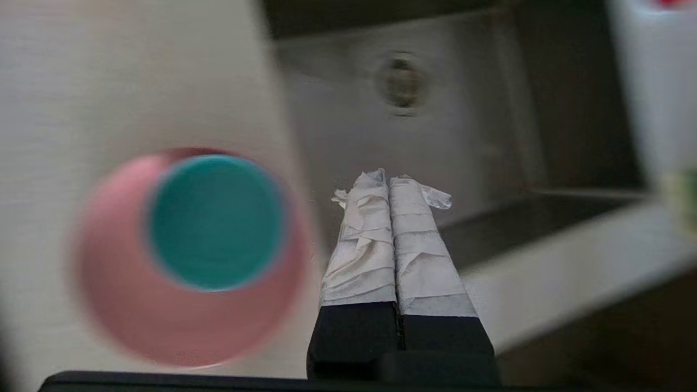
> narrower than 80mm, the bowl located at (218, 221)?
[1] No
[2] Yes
1
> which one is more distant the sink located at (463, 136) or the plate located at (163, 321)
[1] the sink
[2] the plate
1
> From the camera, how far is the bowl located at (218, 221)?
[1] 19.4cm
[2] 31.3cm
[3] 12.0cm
2
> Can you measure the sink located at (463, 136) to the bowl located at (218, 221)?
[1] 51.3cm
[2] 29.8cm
1
